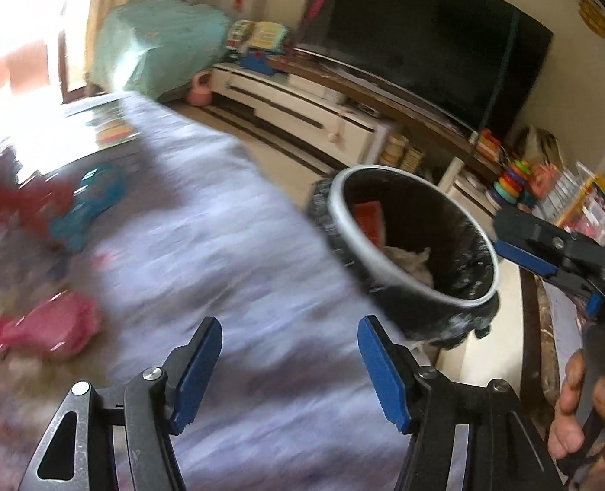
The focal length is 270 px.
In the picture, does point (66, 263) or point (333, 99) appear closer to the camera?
point (66, 263)

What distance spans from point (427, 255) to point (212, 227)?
0.834ft

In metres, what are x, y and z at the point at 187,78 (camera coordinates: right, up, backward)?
(-0.671, 1.008, -1.269)

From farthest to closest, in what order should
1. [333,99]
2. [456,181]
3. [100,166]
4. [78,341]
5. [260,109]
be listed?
[260,109]
[333,99]
[456,181]
[100,166]
[78,341]

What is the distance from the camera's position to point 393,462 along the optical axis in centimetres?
11.8

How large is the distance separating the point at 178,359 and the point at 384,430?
0.435 feet

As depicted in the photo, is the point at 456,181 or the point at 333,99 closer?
the point at 456,181

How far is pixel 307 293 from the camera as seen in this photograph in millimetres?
185

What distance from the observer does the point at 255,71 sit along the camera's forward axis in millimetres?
1239

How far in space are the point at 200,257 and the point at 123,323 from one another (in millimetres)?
72

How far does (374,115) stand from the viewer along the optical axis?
1091 millimetres

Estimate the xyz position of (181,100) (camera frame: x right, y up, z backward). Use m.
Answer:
(-0.783, 0.965, -1.452)

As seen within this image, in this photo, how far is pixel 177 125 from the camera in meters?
0.305

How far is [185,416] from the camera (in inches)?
2.42

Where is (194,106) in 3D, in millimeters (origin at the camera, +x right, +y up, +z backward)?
(-670, 888, -1432)

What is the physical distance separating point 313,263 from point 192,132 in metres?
0.236

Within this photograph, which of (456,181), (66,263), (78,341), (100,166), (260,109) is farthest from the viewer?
(260,109)

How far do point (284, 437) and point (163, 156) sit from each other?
284mm

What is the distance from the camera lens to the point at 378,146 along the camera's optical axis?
1.048m

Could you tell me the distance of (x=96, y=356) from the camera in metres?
0.115

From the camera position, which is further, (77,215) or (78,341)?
(77,215)

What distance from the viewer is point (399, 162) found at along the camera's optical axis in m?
1.101
